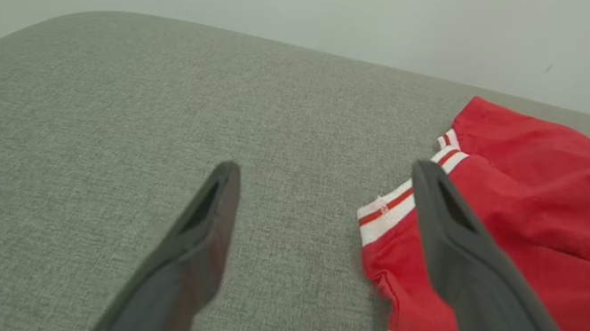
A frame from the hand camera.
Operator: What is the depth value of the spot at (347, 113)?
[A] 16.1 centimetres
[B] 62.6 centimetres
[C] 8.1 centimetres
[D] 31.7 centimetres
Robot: [D] 31.7 centimetres
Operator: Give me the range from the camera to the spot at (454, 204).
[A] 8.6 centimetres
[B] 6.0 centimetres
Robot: [A] 8.6 centimetres
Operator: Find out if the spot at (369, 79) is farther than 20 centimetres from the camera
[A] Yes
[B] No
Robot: [A] Yes
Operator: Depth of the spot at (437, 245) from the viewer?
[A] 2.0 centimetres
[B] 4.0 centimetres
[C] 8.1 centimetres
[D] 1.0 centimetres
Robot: [C] 8.1 centimetres
